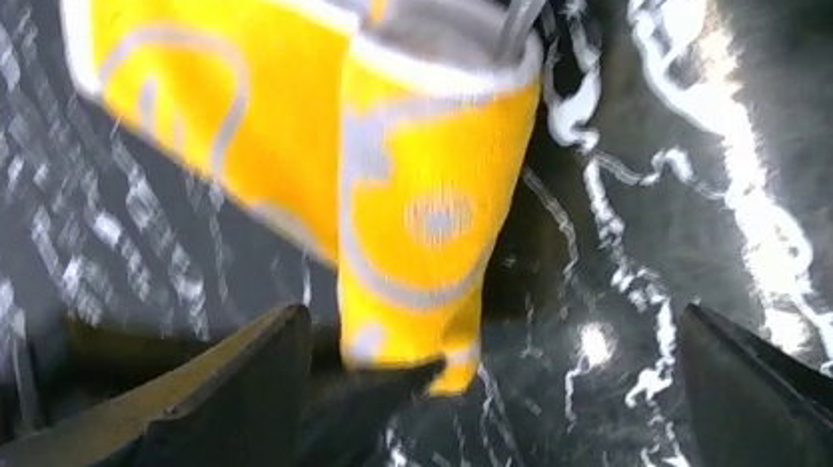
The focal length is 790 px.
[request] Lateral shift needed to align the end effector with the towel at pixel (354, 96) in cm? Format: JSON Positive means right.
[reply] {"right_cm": -4}
